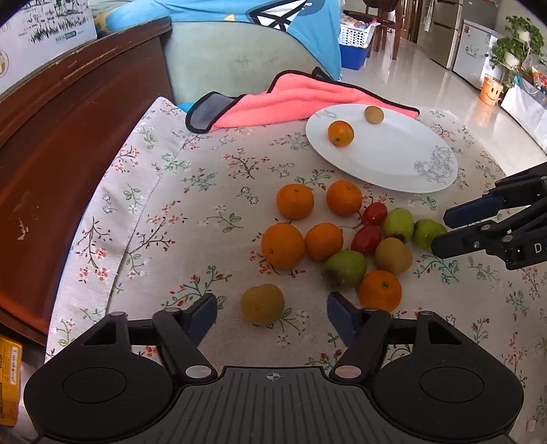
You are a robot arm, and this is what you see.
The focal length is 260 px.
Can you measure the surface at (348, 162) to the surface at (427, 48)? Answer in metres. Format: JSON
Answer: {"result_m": 3.65}
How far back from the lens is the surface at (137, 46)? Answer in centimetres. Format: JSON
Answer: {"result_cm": 25}
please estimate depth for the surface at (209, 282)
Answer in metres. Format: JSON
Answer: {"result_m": 0.19}
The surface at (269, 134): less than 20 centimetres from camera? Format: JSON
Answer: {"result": false}
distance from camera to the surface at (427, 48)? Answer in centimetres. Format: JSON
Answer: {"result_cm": 221}
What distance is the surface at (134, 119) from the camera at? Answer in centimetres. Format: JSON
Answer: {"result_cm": 29}
